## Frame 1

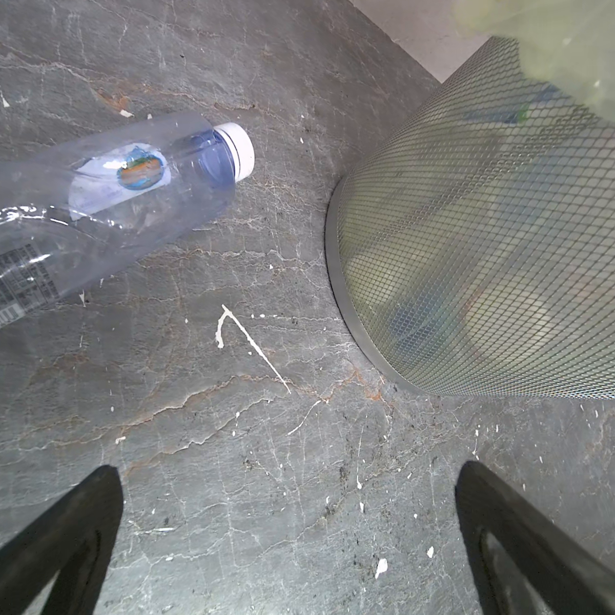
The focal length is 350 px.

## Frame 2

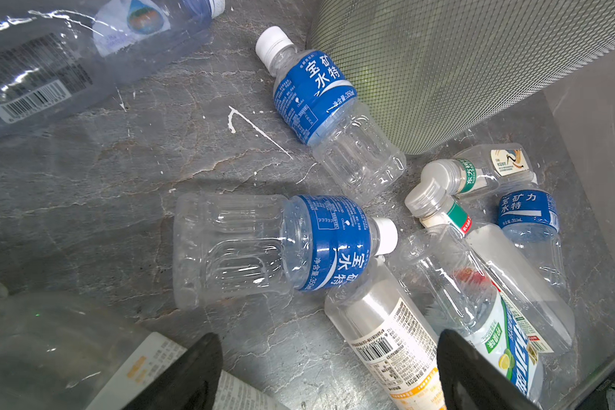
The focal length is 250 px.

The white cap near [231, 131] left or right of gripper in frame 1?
left

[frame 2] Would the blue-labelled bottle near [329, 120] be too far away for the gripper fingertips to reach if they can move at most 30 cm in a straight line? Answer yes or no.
no

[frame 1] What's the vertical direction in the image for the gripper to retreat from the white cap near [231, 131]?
down

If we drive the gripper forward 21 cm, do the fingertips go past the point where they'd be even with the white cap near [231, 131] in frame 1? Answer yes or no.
yes

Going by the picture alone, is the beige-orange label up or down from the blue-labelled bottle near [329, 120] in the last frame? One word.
down

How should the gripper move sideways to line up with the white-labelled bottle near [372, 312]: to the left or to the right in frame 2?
right

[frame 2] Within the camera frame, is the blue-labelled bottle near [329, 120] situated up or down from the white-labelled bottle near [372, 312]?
up

